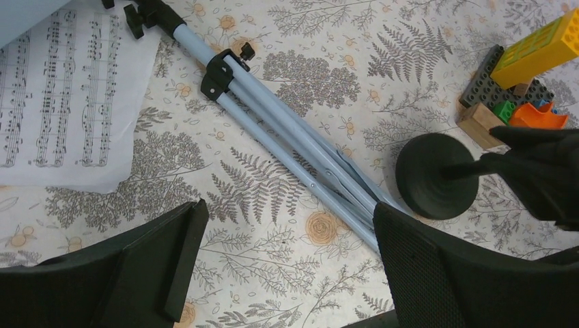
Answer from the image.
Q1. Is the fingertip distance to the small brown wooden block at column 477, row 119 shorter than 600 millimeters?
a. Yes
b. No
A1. a

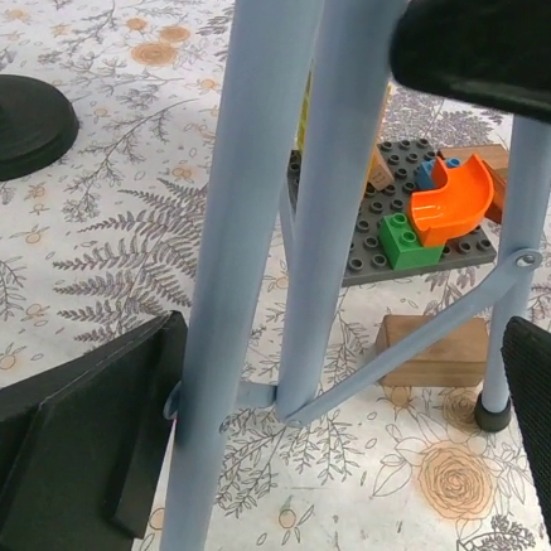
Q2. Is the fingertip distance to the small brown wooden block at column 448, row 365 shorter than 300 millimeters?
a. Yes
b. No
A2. a

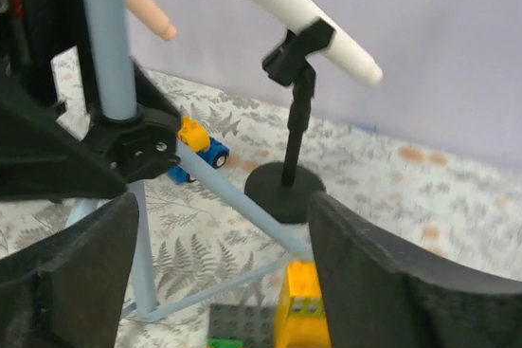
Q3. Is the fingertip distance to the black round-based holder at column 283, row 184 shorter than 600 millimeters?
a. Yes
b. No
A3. a

